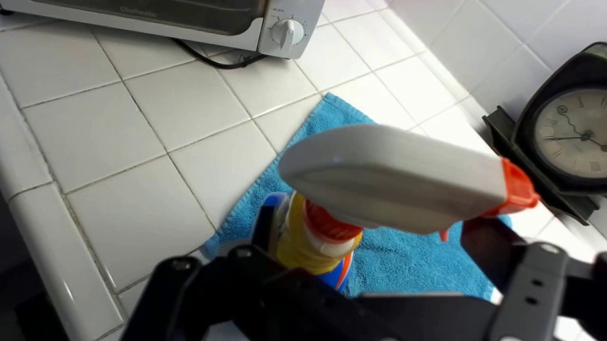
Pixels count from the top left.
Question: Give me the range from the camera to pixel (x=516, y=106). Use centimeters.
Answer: About 56 cm.

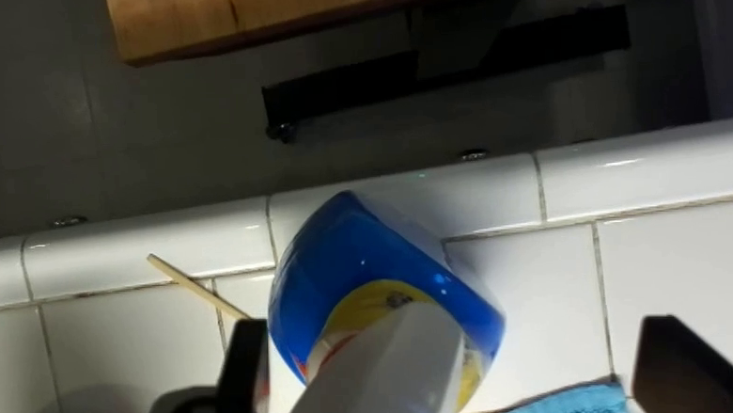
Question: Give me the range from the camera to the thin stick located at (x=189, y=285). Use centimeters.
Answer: About 41 cm.

